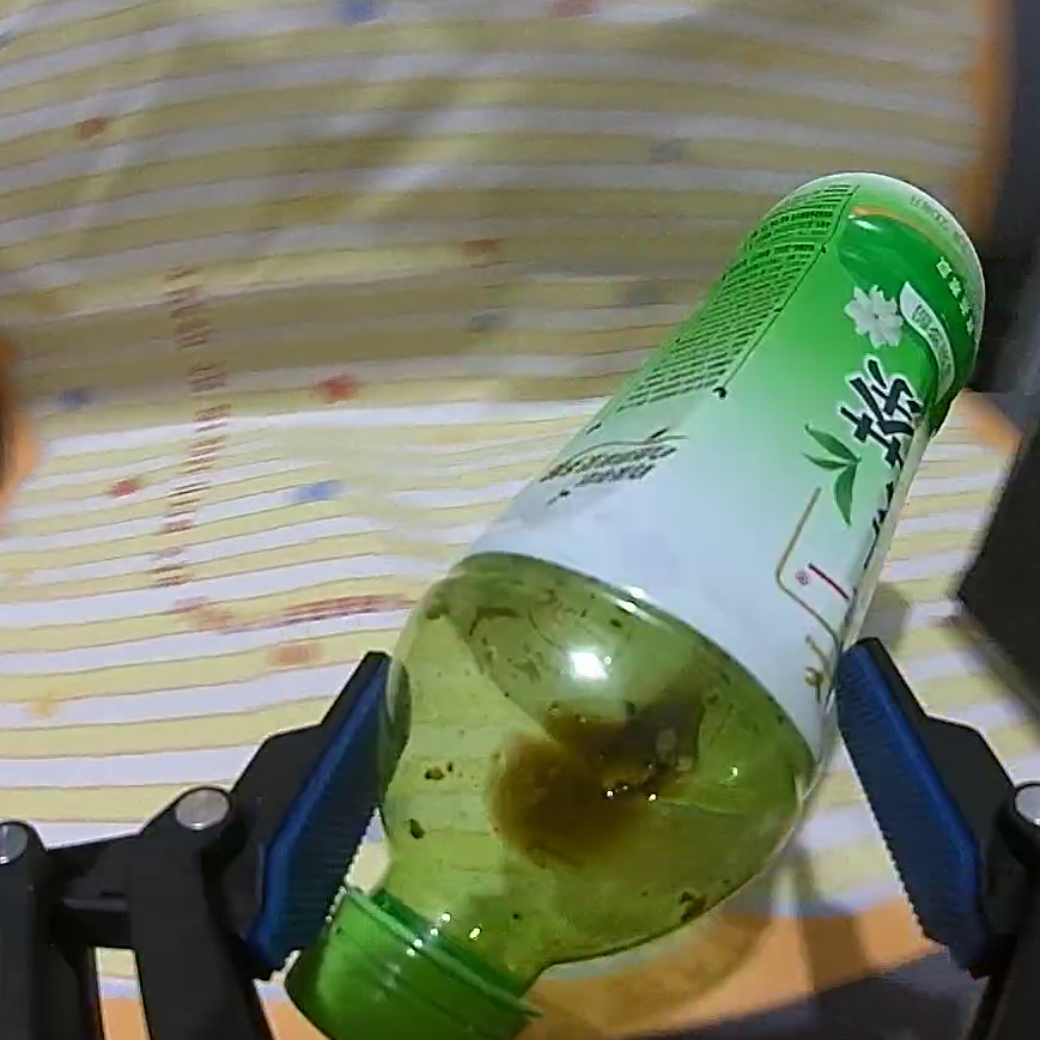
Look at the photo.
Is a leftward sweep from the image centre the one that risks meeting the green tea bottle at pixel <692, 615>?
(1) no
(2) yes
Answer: 1
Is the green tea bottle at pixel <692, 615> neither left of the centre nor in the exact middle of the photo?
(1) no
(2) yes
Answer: 2
